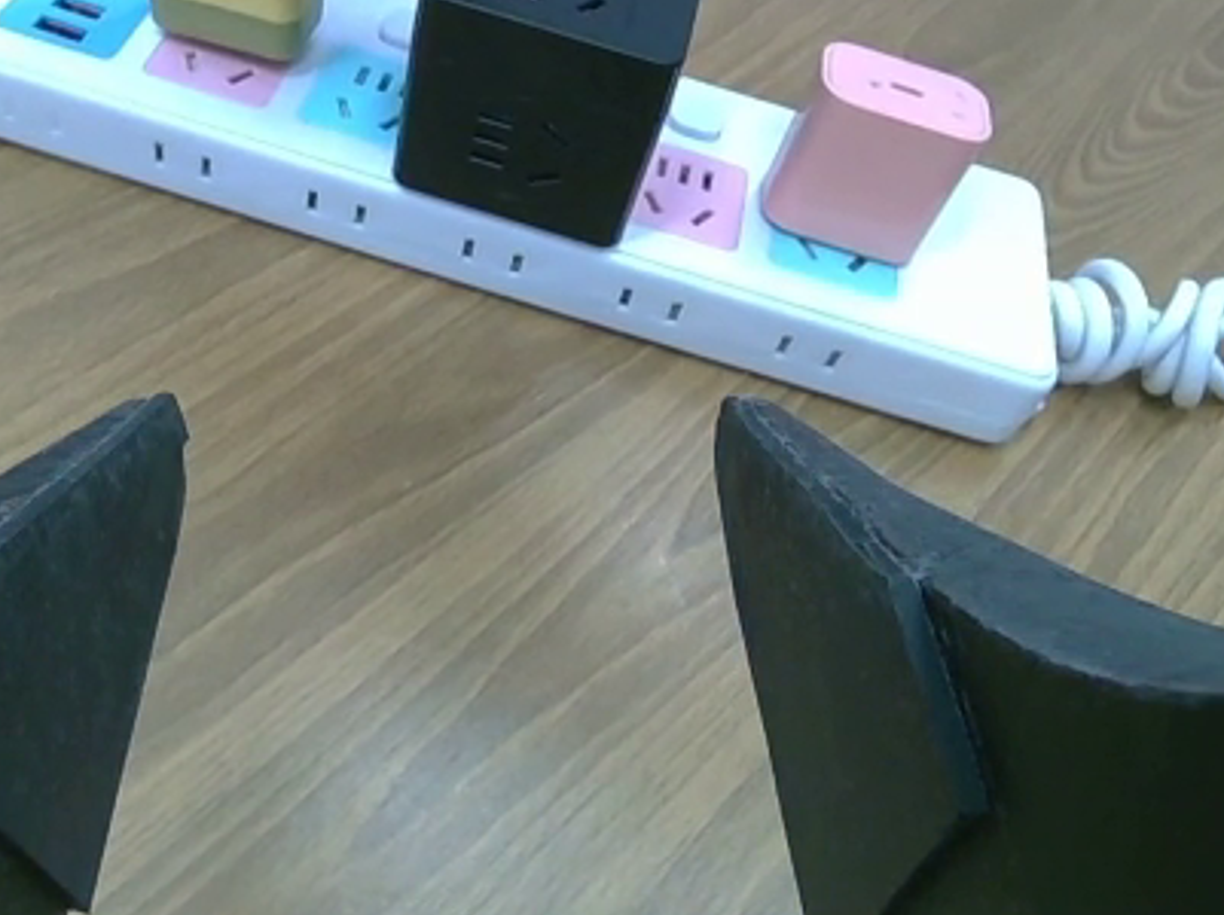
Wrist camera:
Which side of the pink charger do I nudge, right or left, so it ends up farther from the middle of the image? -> left
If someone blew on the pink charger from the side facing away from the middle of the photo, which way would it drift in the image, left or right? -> left
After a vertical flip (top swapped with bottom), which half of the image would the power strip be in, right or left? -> left
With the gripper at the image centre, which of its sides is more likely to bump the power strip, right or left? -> left
